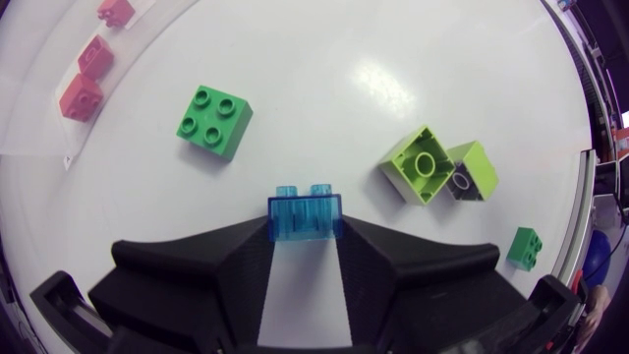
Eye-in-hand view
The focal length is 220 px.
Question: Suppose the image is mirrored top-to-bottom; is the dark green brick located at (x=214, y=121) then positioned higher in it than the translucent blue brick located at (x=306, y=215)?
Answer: no

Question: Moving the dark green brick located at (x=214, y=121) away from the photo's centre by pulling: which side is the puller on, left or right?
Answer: left

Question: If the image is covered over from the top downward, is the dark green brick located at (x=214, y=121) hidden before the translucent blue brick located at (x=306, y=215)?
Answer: yes

